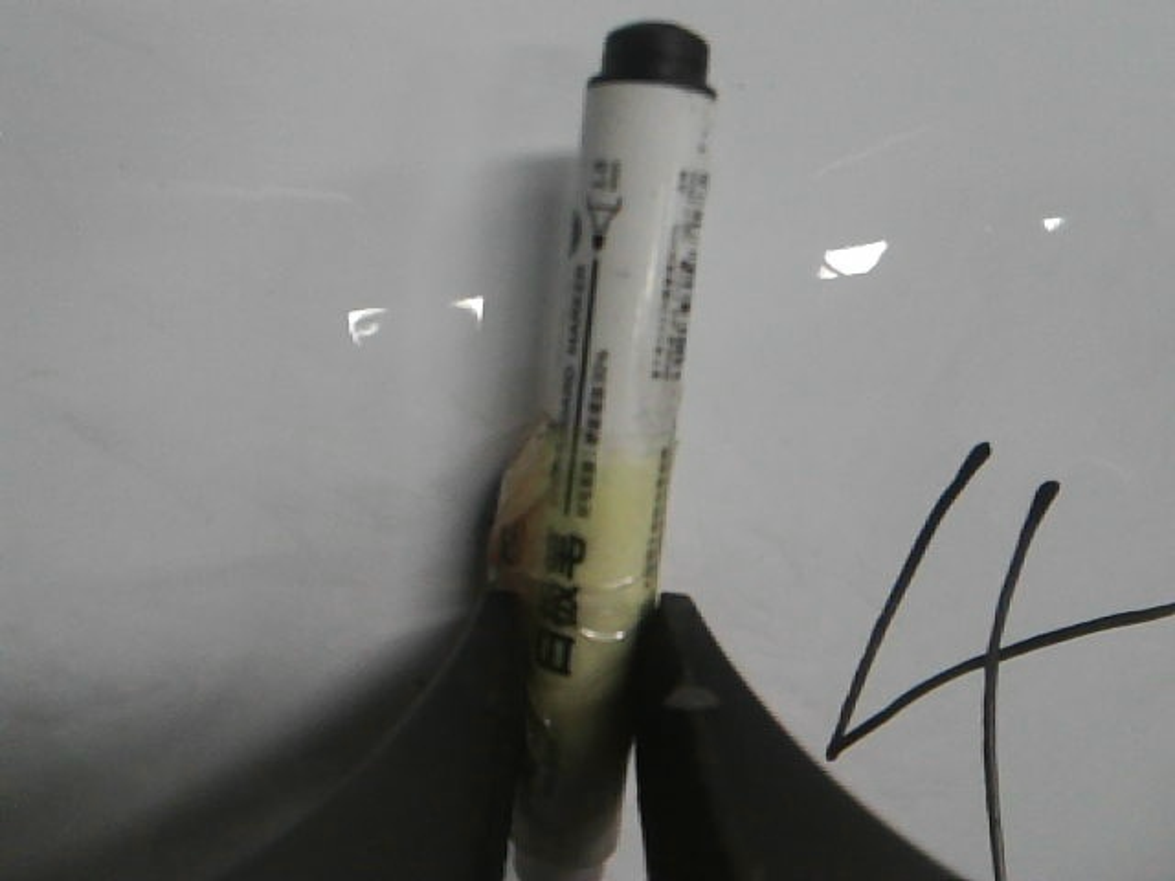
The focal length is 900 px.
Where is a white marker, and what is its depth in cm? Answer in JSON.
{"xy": [581, 509], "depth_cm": 10.4}
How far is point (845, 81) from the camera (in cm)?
12.8
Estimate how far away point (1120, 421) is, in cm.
15.2
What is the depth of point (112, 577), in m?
0.117
